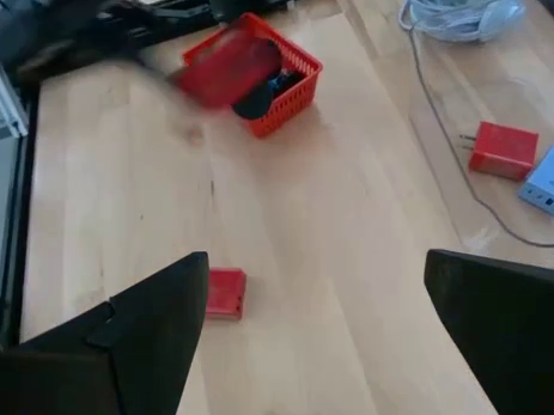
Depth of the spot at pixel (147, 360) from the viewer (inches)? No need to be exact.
~3 inches

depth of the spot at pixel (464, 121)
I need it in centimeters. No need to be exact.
~44 centimeters

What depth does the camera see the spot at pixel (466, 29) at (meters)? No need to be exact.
~0.46 meters

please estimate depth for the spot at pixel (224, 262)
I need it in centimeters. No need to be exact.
~41 centimeters

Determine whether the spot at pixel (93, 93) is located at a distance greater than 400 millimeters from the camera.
yep

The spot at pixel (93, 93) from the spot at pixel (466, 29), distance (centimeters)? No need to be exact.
~51 centimeters

